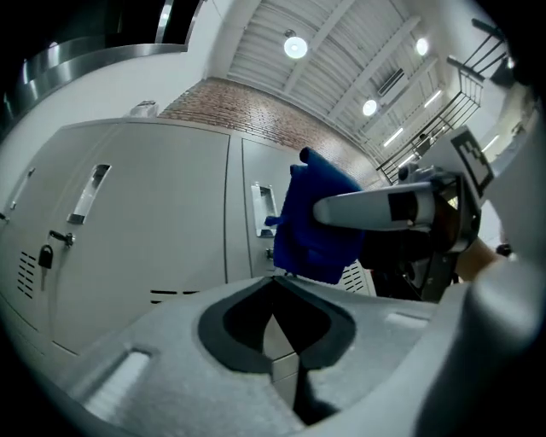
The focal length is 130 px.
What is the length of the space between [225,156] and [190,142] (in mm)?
78

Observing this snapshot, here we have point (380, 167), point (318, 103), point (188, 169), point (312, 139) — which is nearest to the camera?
point (188, 169)

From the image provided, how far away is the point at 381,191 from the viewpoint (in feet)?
0.250

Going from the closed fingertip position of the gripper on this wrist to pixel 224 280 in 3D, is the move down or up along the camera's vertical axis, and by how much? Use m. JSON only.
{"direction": "down", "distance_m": 0.021}

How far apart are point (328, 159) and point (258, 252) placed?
1959mm

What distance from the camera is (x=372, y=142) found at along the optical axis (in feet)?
13.064

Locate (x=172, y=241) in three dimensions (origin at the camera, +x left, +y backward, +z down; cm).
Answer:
(11.9, -12.8, 2.9)

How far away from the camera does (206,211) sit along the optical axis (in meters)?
0.166

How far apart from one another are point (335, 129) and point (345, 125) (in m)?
0.563

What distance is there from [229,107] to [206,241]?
182.5cm

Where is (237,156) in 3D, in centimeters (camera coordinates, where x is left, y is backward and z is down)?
(7.5, -24.6, -12.5)

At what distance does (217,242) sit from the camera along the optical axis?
0.153 meters

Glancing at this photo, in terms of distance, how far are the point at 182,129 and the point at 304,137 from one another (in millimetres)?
1885

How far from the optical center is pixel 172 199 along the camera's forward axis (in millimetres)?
149

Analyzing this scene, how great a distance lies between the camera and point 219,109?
1.129m

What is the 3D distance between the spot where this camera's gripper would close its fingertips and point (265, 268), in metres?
0.061

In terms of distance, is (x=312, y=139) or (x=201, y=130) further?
(x=312, y=139)

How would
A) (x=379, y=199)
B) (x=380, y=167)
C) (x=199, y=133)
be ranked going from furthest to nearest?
(x=380, y=167), (x=199, y=133), (x=379, y=199)

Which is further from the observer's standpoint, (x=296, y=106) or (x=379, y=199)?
(x=296, y=106)

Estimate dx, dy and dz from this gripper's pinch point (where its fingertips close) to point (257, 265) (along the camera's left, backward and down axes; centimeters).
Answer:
(3.0, -5.3, 1.1)

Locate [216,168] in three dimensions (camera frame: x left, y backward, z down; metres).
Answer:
(0.101, -0.207, -0.085)

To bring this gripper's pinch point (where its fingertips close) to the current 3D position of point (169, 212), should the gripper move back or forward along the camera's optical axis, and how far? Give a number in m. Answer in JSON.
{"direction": "forward", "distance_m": 0.030}

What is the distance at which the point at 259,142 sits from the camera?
1.009ft

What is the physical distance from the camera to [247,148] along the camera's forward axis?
0.899ft

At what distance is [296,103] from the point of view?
2.908 m

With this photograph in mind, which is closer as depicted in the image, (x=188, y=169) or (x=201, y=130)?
(x=188, y=169)

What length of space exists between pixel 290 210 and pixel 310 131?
2576 millimetres
